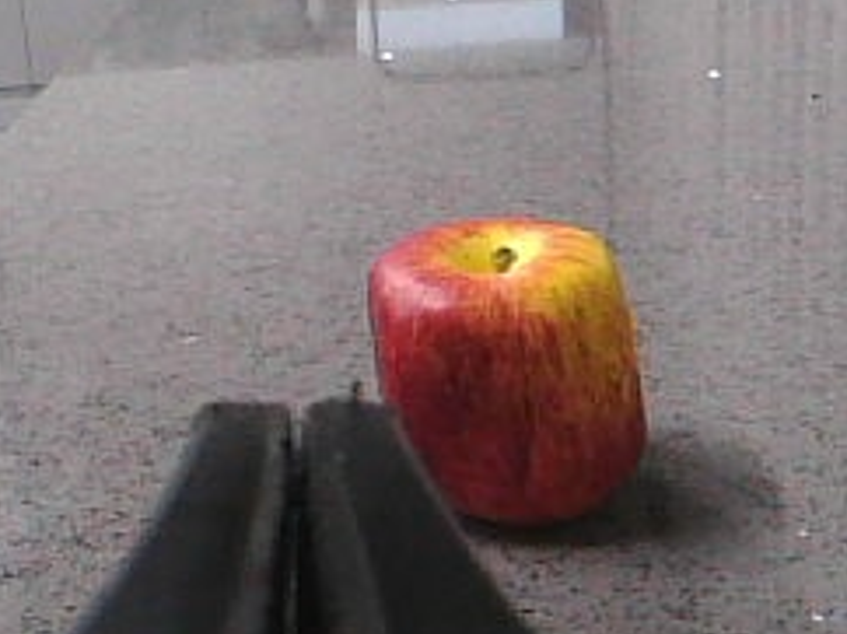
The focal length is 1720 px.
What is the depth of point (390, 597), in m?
0.089
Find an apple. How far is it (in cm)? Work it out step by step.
Position in the image: (498, 317)
Endpoints: (488, 220), (531, 522)
Apparent size = √((531 - 488)² + (522 - 220)²) = 305 px
Actual size ≈ 7.5 cm
Depth = focal length · actual size / apparent size = 1720 · 7.5 / 305 = 42.3 cm
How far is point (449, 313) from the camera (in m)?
0.398
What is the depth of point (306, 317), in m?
0.564
